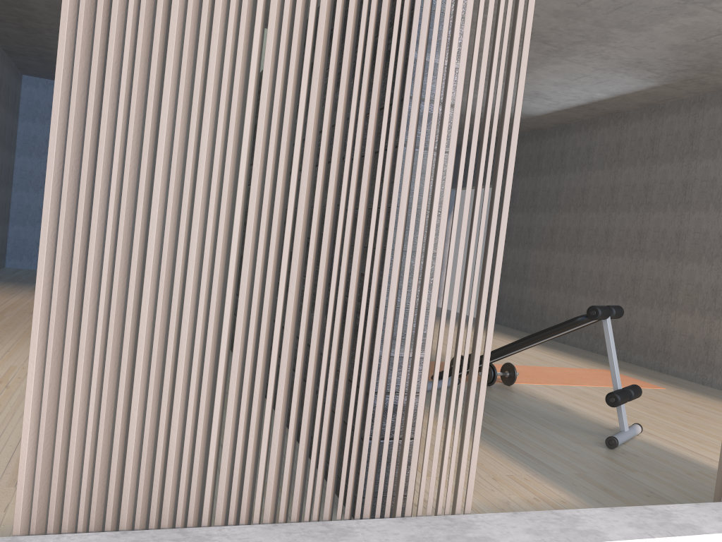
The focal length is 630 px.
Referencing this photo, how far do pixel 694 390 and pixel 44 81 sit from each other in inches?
358

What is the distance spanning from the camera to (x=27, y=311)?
5.54 meters

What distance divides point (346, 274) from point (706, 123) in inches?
228

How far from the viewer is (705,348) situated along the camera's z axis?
229 inches

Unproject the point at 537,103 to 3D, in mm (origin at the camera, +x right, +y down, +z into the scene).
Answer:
(2028, -1922, 7178)

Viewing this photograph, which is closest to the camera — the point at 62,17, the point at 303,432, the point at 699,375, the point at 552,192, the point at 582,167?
the point at 62,17

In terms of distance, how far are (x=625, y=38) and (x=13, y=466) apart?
16.2 ft

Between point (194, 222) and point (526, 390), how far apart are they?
12.3 feet

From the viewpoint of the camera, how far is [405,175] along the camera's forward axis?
60.9 inches

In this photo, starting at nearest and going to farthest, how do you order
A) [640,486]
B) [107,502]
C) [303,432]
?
[107,502] → [303,432] → [640,486]

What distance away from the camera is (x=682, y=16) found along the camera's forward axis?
14.3ft

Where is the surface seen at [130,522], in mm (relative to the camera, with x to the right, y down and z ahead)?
(-517, 564, 1403)

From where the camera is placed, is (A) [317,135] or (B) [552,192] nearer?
(A) [317,135]

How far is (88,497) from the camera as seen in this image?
1.36m

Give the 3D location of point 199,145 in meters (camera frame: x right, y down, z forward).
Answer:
(-0.36, -0.28, 1.41)

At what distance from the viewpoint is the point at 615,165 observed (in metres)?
7.15

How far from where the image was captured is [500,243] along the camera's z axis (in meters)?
1.66

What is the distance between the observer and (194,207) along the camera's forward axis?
138 centimetres

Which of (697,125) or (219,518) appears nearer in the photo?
(219,518)

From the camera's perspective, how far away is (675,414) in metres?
4.41

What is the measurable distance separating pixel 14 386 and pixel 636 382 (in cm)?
480

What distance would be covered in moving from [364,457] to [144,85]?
39.9 inches

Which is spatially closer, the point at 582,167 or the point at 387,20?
the point at 387,20
